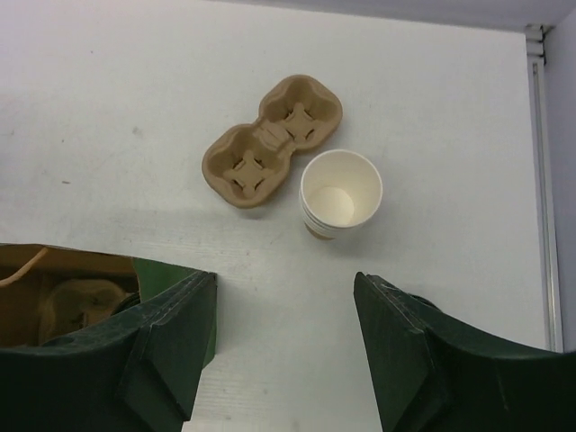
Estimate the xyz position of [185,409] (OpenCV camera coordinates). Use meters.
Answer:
(-0.031, 0.060, 0.108)

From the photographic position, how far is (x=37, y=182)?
0.526 meters

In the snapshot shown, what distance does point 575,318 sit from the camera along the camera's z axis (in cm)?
49.9

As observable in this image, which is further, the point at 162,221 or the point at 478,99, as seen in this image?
the point at 478,99

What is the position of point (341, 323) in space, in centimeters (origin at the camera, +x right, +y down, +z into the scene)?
(7.6, 14.9, 48.3)

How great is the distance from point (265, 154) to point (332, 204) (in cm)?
12.0

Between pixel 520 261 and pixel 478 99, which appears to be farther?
pixel 478 99

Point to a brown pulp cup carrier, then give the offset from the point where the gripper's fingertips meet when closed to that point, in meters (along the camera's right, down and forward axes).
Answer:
[273, 140], offset (-0.015, -0.119, 0.332)

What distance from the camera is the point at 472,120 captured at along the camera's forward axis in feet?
1.833

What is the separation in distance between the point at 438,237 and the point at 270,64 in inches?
14.90

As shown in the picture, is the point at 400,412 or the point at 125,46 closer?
the point at 400,412

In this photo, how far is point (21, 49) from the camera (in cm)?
58.0

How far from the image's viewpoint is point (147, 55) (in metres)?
0.580

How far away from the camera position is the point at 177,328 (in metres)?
0.098

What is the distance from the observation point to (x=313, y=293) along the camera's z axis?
1.615ft

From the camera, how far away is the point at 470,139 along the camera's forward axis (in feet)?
1.806

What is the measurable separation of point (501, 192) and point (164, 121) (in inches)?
20.79

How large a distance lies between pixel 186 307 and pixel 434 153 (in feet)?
1.714
